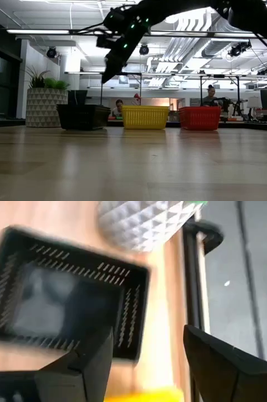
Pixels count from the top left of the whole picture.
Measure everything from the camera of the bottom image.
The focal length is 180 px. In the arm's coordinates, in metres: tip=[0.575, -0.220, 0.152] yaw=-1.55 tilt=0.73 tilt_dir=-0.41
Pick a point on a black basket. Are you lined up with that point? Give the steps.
Black basket: at (62, 312)
Where the gripper would land, going straight down: (103, 345)
Error right in the image ~ -0.054 m
Error up in the image ~ 0.039 m
Image right, in the arm's axes = (cos(yaw), sin(yaw)) = (cos(-1.55), sin(-1.55)) = (0.021, -1.000)
Image up, in the arm's axes = (-sin(yaw), cos(yaw)) = (1.000, 0.021)
Move = error right * image right + error up * image up = -0.054 * (0.021, -1.000) + 0.039 * (1.000, 0.021) = (0.038, 0.055) m
New position = tip + move = (0.575, -0.220) + (0.038, 0.055) = (0.613, -0.165) m
Distance to move = sqrt(0.038**2 + 0.055**2) = 0.067 m
Lined up (within 0.02 m)? 0.067 >= 0.02, so no
